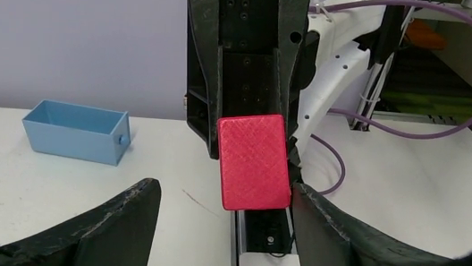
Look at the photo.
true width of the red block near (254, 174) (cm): 2.9
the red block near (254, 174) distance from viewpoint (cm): 15.4
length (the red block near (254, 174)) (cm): 4.1
